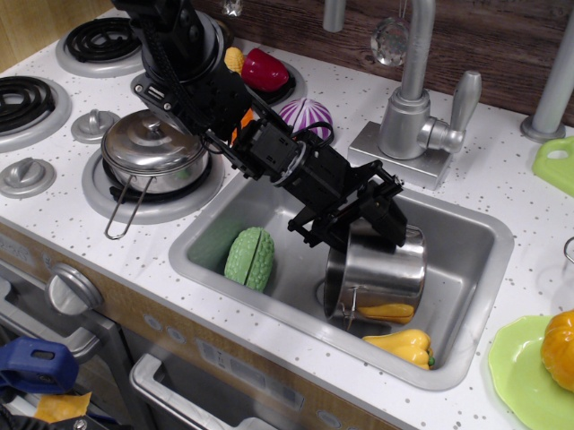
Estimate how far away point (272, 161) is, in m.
0.392
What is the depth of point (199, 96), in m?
0.319
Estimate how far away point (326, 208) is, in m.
0.419
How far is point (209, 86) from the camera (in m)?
0.322
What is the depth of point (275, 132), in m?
0.391
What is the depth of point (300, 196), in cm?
41.5
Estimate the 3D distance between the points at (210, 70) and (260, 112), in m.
0.105
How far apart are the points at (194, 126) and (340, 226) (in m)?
0.160
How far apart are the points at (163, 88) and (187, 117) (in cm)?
2.1
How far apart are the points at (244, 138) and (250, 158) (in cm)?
1.9
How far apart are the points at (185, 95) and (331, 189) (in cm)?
14.1
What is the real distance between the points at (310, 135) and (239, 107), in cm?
7.3
